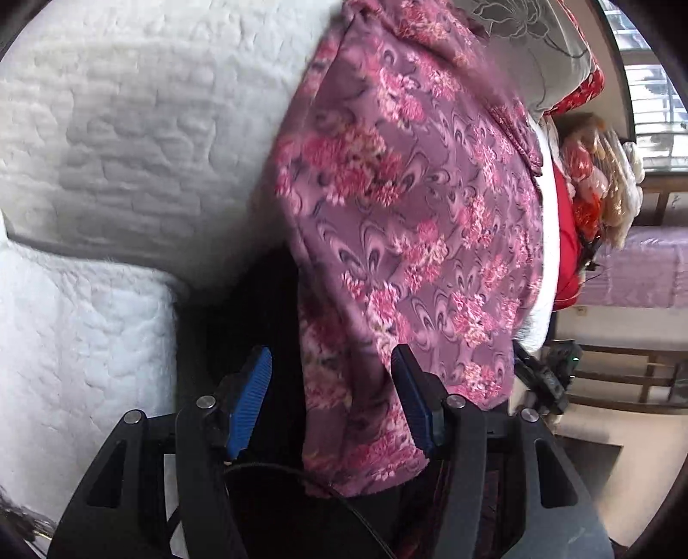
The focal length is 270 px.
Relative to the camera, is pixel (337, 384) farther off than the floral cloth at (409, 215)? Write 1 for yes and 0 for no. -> 0
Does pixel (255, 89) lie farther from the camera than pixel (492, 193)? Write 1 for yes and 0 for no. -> 0
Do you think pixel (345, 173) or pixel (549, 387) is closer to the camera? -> pixel (345, 173)
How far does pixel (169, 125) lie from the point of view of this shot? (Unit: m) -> 0.093
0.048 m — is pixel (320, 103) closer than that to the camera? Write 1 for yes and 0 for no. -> 0
